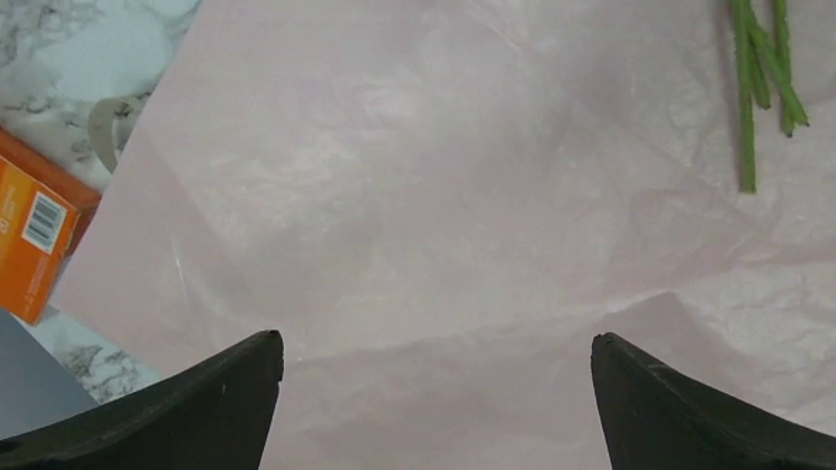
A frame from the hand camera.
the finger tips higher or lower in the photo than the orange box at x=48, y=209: Lower.
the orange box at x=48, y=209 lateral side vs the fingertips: Left.
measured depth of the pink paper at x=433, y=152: 29 cm.
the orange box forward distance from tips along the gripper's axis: 14 cm.
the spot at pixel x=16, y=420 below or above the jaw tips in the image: Below.
